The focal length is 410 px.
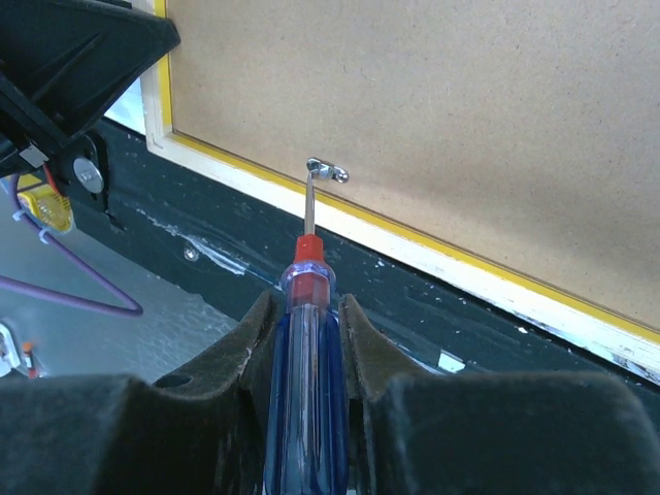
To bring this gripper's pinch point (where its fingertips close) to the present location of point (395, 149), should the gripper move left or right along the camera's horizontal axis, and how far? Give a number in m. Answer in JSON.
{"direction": "right", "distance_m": 0.035}

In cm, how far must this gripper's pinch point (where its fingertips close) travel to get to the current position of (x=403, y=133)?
9.1

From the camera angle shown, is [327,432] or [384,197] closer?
[327,432]

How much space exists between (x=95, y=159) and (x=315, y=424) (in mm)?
291

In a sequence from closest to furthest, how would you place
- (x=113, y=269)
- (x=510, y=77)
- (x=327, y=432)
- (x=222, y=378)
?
(x=222, y=378)
(x=327, y=432)
(x=510, y=77)
(x=113, y=269)

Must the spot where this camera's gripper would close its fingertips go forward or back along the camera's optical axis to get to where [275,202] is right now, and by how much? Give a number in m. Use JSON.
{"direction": "forward", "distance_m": 0.081}

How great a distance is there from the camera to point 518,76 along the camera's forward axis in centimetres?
15.6

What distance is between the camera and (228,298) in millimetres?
325

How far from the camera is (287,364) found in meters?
0.104

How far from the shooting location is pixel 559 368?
0.748 ft

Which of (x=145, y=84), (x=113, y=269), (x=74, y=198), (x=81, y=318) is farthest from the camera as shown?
(x=81, y=318)

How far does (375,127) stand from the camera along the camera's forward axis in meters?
0.191

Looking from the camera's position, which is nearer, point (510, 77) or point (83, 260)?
point (510, 77)

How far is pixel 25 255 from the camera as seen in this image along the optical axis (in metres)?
0.453

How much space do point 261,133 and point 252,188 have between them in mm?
31

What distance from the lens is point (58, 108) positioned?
0.184m

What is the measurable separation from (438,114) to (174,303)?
290 mm

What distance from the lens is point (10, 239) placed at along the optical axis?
0.448 meters

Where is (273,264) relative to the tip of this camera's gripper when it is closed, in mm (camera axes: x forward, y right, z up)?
(135, -36, 10)

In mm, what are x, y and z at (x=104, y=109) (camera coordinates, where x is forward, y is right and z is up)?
(195, -112, 69)

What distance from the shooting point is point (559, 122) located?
15.8 centimetres

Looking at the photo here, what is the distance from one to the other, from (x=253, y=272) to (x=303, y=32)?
6.64 inches

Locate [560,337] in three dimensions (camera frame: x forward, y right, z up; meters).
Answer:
(0.218, 0.124, -0.048)

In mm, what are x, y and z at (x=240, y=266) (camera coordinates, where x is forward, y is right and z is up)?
(299, -68, -12)

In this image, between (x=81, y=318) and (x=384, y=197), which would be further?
(x=81, y=318)

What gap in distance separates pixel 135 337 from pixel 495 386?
473 millimetres

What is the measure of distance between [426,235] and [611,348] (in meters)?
0.101
